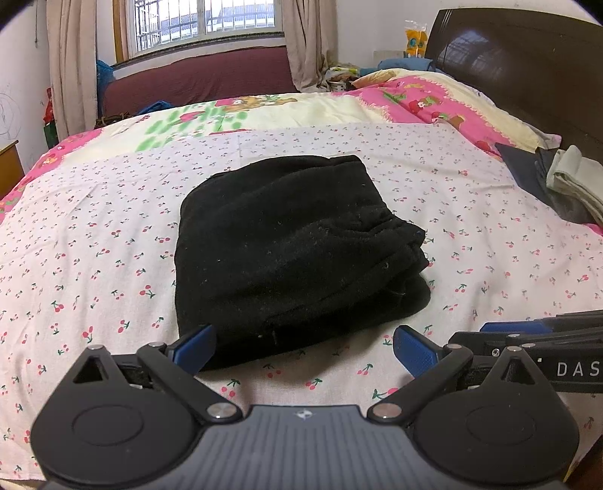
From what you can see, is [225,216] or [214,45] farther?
[214,45]

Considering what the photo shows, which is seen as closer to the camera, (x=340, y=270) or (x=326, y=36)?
(x=340, y=270)

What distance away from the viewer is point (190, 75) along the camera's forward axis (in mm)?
1674

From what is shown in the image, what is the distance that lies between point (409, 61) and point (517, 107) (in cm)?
56.1

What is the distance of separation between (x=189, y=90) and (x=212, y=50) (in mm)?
402

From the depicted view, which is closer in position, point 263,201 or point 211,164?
point 263,201

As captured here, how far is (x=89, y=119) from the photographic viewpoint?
154.3cm

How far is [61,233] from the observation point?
0.305 m

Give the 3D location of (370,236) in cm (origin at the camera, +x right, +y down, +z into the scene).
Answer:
(4.9, -1.7, 20.2)

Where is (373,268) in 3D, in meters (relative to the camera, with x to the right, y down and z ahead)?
(0.047, 0.005, 0.186)

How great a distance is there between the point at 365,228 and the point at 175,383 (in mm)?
191

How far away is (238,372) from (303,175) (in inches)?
7.42

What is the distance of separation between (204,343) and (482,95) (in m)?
1.257

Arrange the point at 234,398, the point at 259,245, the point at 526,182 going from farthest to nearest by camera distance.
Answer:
the point at 526,182, the point at 259,245, the point at 234,398

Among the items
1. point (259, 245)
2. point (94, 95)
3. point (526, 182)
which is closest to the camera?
point (259, 245)

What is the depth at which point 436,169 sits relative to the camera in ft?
1.547

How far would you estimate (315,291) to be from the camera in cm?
17.1

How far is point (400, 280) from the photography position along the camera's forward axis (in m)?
0.210

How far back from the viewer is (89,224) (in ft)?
1.056

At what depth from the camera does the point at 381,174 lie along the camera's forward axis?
1.468 feet

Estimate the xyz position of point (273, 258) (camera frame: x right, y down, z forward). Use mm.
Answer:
(-20, -2, 182)

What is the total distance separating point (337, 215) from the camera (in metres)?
0.242

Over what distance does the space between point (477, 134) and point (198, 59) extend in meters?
2.028
